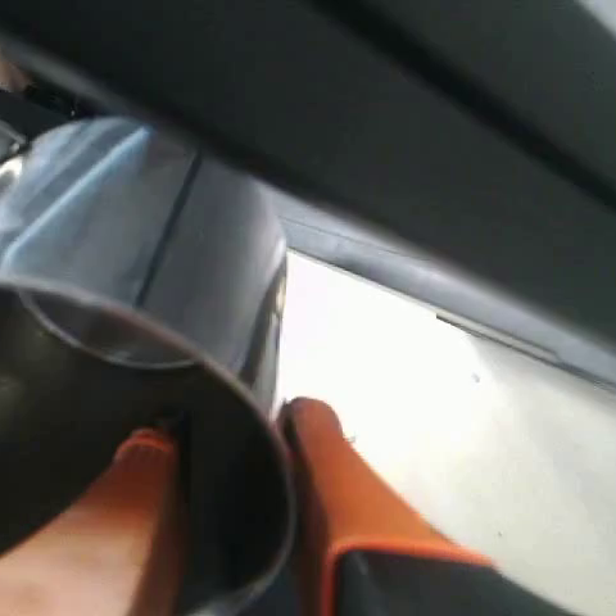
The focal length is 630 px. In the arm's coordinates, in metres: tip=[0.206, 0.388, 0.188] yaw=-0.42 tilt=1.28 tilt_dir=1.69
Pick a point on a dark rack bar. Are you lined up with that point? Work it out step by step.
Dark rack bar: pixel (413, 167)
Spot straight below the gripper: right of the image
Gap right in the image ≈ 0.077 m (as if seen from straight overhead; perspective puts the point's pixel left of the landing spot)
Gap up in the image ≈ -0.007 m
Image right, in the arm's axes = (cos(yaw), sin(yaw)) = (cos(-0.42), sin(-0.42)) = (0.913, -0.408)
Image up, in the arm's axes = (-sin(yaw), cos(yaw)) = (0.408, 0.913)
Move = gap right × image right + gap up × image up = 0.077 × (0.913, -0.408) + (-0.007) × (0.408, 0.913) = (0.067, -0.038) m
New position = tip + move = (0.206, 0.388) + (0.067, -0.038) = (0.273, 0.350) m
Length of the move = √(0.067² + (-0.038)²) = 0.077 m
Lined up (within 0.02 m)? 0.077 ≥ 0.02, so no
